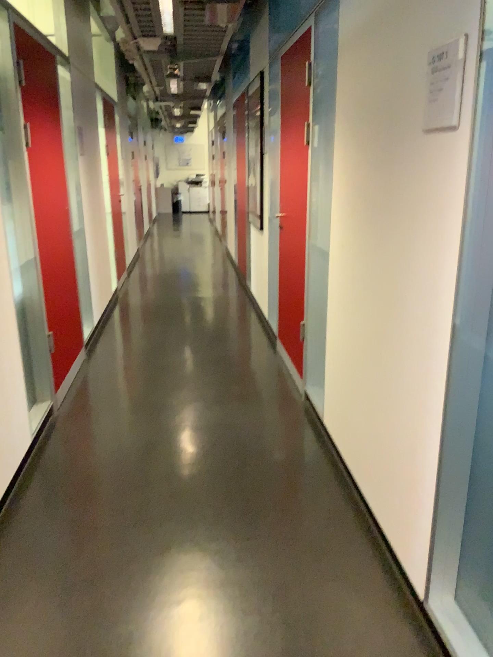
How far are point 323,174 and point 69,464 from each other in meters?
1.97

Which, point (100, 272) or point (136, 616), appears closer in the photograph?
point (136, 616)

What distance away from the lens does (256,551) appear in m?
2.05

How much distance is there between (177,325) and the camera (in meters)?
4.86

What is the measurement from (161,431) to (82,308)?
1.48 m

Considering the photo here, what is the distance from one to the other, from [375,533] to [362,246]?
3.76 ft

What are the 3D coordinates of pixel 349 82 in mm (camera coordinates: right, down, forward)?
(428, -987, 2260)

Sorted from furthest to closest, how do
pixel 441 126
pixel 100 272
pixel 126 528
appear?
pixel 100 272
pixel 126 528
pixel 441 126

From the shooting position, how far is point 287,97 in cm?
366

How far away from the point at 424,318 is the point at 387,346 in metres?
0.33

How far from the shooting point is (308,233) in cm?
318

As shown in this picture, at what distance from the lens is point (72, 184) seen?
12.5ft

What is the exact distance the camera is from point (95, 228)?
4676 millimetres

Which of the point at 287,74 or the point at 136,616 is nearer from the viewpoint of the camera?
the point at 136,616

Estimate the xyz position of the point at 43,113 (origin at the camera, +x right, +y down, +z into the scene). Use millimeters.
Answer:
(-1148, -1186, 3117)

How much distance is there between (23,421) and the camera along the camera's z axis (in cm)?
243

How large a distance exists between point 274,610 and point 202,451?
1.07 meters

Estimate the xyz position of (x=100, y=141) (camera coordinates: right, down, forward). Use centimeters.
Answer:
(-130, -162, 491)

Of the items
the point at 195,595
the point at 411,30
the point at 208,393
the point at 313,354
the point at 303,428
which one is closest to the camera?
the point at 411,30

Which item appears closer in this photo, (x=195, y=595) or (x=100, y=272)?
(x=195, y=595)

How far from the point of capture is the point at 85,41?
177 inches

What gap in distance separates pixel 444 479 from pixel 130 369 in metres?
2.68

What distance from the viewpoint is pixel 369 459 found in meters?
2.24
